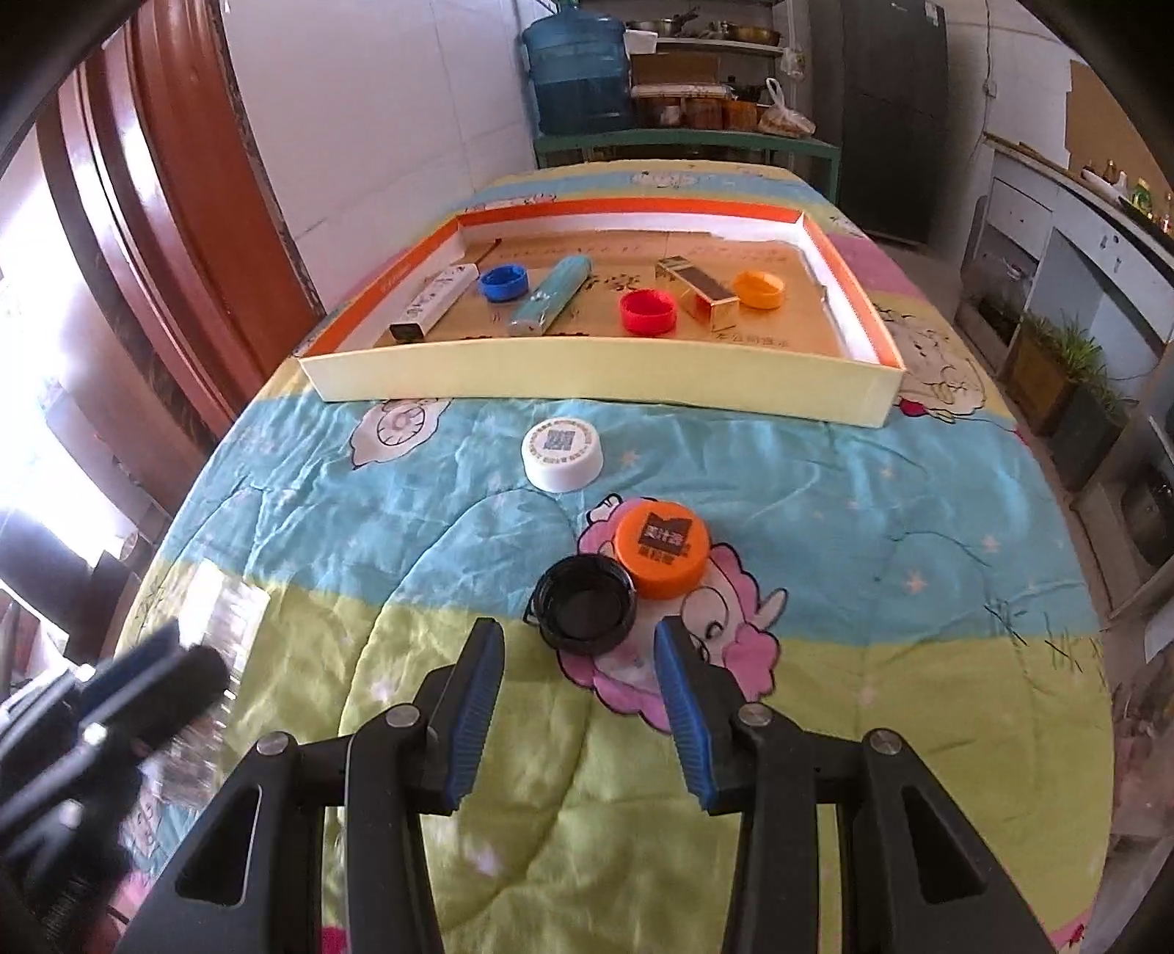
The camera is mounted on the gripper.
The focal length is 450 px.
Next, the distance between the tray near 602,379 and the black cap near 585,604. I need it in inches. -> Roughly 3.9 in in a straight line.
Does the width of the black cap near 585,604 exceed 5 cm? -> No
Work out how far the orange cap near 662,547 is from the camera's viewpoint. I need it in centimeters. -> 13.5 cm from the camera.
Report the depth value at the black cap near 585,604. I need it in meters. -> 0.136 m or so.
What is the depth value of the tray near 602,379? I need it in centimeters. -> It's 18.5 cm away.
